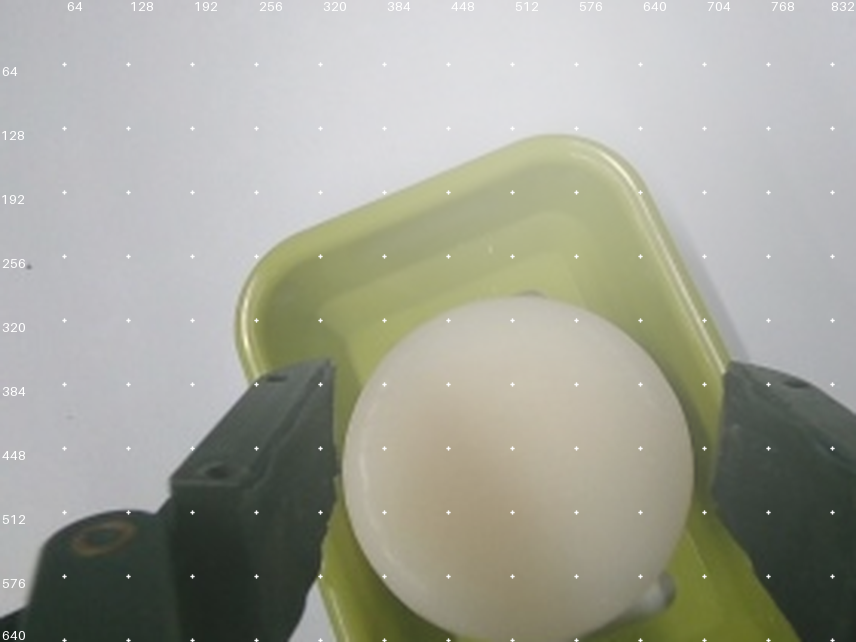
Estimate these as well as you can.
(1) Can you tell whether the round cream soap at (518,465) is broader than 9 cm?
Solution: nope
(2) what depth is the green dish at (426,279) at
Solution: The green dish at (426,279) sits about 16.0 cm away.
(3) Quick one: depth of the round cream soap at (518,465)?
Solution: That's 9.5 cm.
